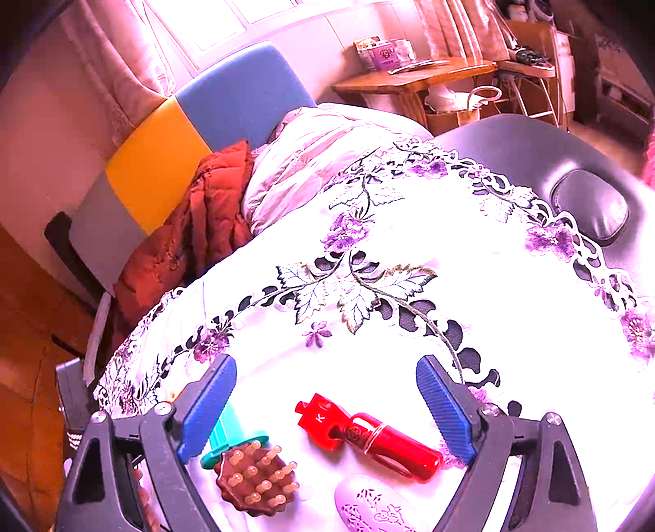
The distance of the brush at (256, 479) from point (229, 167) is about 61.6 cm.
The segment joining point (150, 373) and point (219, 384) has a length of 30.9 cm.
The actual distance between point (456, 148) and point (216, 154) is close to 57.6 cm.
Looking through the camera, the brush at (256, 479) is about 13.2 cm away.
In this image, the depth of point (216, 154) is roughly 56.3 cm.
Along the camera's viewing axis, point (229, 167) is 53.6 cm out.
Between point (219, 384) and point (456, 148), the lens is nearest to point (219, 384).
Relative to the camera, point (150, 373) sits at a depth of 29.3 cm.
